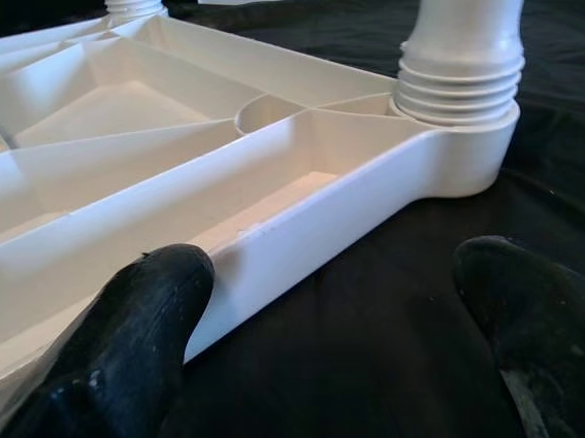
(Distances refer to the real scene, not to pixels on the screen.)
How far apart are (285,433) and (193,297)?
0.160 ft

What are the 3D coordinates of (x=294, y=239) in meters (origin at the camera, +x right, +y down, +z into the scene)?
(0.001, 0.006, 0.128)

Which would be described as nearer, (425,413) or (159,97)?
(425,413)

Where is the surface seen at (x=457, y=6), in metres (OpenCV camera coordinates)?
(0.059, -0.076, 0.146)

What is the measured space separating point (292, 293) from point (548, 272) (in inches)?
3.54

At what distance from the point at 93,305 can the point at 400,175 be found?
11.4 cm

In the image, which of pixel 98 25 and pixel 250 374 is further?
pixel 98 25

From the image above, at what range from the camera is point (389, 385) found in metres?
0.113

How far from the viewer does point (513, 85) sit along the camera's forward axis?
0.156 meters

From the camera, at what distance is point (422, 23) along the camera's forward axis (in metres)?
0.158

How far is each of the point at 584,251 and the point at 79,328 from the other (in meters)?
0.162

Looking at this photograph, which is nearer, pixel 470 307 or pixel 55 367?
pixel 55 367

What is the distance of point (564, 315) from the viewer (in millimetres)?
65

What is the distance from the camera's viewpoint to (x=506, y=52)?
0.149 m

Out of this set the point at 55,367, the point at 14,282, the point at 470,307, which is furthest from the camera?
the point at 14,282

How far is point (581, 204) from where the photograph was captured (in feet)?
0.529

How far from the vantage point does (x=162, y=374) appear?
0.236 ft

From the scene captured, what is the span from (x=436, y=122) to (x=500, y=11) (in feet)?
0.141

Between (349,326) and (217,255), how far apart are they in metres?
0.051

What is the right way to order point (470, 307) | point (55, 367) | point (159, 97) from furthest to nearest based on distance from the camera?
point (159, 97)
point (470, 307)
point (55, 367)

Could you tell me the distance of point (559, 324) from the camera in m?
0.066

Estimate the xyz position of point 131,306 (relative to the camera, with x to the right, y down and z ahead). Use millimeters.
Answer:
(-26, 14, 69)

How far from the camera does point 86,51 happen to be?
0.310m
